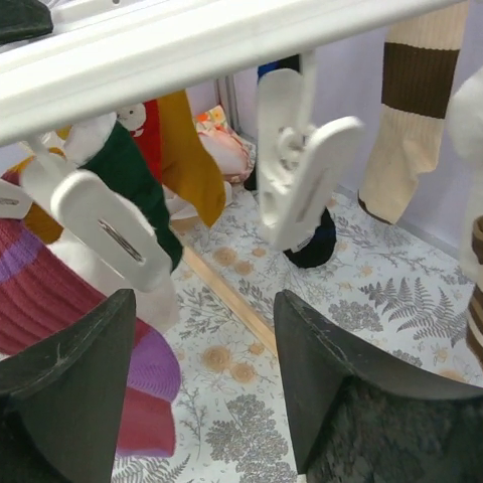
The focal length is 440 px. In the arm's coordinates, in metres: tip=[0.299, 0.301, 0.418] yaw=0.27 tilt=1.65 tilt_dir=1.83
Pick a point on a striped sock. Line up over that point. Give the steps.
Striped sock: pixel (27, 292)
Spot straight below the gripper: (204, 300)
Error right in the image ≈ -0.086 m
Error up in the image ≈ 0.032 m
Image right, in the arm's axes = (cos(yaw), sin(yaw)) = (cos(0.27), sin(0.27)) = (0.964, 0.267)
Image up, in the arm's axes = (-sin(yaw), cos(yaw)) = (-0.267, 0.964)
Move = error right * image right + error up * image up = -0.086 * (0.964, 0.267) + 0.032 * (-0.267, 0.964) = (-0.091, 0.008) m
New position = tip + move = (0.299, 0.301) + (-0.091, 0.008) = (0.208, 0.309) m
Length of the move = sqrt((-0.091)^2 + 0.008^2) = 0.091 m
Lined up already (within 0.02 m)? 0.091 >= 0.02, so no
